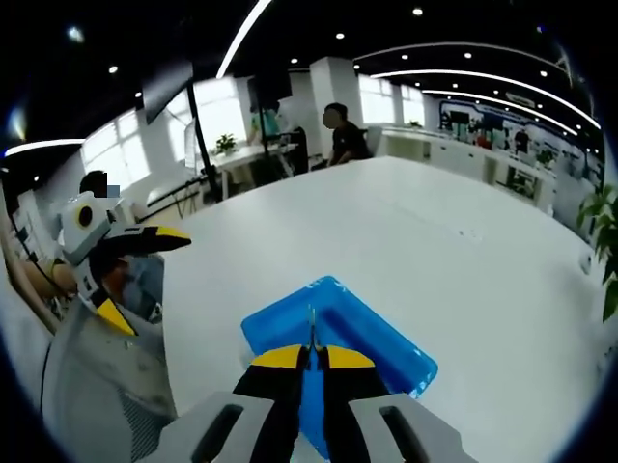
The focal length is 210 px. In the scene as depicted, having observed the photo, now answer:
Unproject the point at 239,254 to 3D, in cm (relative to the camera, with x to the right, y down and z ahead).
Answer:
(-14.8, 1.3, 40.3)

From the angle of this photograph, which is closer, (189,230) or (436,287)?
(436,287)

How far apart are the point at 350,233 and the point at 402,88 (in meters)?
6.247

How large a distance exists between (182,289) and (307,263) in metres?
0.247

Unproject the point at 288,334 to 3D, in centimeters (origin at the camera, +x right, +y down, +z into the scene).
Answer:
(-2.9, 10.7, 23.7)

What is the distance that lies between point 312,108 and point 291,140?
2200 millimetres

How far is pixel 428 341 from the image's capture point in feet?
0.656

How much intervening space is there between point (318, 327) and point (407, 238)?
25.5 centimetres

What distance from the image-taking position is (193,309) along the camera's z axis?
28.8 cm

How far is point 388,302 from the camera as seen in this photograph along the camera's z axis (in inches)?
10.30

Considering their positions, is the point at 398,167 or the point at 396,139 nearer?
the point at 398,167

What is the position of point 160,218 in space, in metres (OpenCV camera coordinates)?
(-2.786, -0.544, 2.996)

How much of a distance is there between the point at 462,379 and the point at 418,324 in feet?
0.318

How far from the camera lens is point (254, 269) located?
1.171ft

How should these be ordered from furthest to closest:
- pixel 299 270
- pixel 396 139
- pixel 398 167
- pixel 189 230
pixel 396 139, pixel 398 167, pixel 189 230, pixel 299 270

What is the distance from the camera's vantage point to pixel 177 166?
10.047ft

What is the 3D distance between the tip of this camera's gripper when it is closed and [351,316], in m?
0.109

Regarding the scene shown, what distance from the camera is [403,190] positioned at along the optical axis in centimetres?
58.7

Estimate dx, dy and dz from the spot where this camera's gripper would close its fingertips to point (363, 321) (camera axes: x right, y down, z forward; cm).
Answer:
(5.1, 1.8, 8.0)

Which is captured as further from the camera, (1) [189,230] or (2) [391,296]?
(1) [189,230]

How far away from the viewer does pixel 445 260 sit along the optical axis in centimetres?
30.7

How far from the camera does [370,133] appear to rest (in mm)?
1795

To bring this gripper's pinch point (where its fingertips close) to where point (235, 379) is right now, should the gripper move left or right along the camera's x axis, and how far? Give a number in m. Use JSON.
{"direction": "left", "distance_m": 0.094}

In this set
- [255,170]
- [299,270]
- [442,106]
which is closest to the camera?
[299,270]

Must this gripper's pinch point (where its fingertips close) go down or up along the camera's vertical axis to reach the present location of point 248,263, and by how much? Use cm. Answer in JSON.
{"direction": "up", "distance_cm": 3.2}

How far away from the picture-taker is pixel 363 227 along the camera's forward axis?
429mm

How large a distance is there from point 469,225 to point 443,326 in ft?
1.040
